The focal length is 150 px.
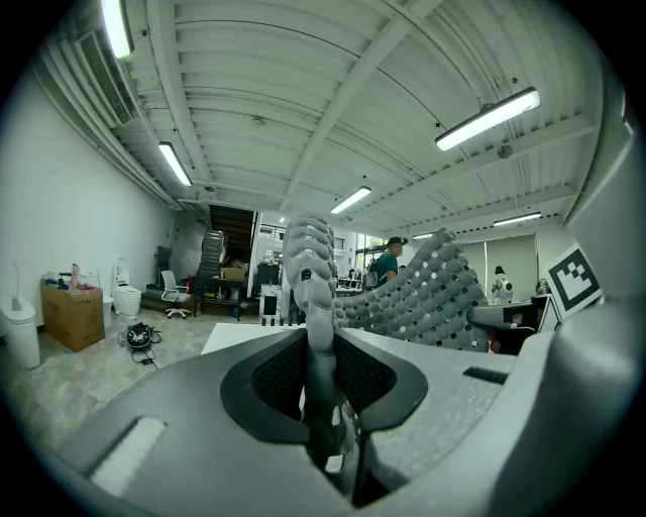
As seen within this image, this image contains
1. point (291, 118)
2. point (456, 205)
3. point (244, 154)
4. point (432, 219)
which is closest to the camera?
point (291, 118)

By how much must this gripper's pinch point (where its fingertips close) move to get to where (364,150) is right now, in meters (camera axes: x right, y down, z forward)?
(0.572, -1.500, 1.689)

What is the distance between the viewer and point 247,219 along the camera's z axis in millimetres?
4102

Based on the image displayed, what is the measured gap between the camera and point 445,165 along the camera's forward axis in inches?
65.79

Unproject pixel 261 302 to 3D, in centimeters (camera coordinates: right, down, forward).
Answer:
(-129.0, 97.9, 305.6)

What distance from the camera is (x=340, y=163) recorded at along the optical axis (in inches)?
83.28

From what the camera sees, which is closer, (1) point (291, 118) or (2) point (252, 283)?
(1) point (291, 118)

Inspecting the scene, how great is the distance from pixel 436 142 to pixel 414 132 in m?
0.372

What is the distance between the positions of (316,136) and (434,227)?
390.0 cm

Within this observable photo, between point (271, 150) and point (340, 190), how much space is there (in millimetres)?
1529

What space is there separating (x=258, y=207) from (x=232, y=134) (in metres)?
2.114

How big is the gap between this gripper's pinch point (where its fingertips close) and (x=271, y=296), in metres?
3.332

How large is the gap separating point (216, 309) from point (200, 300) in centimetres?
51.6

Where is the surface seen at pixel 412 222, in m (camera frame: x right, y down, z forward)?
(2.637, -1.001, 4.042)

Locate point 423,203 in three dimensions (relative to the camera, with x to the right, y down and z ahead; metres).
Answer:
(2.214, -1.169, 2.888)

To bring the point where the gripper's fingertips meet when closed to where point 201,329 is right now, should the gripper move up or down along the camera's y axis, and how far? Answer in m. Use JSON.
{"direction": "down", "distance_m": 1.197}

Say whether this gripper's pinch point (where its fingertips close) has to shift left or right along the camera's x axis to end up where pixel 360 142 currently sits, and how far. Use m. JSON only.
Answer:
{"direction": "right", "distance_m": 0.485}

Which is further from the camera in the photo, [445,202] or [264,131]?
[445,202]

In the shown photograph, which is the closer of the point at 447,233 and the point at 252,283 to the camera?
the point at 447,233

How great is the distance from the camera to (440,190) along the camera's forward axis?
2286 mm

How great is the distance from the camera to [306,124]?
144.4 cm

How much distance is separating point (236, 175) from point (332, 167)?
1812mm

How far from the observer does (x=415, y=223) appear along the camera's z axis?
4.106 m

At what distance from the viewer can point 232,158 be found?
6.541 ft

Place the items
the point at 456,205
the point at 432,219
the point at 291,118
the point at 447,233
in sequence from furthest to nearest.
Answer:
the point at 432,219, the point at 456,205, the point at 291,118, the point at 447,233

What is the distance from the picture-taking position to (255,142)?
1.718 meters

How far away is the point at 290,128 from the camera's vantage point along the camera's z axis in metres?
1.506
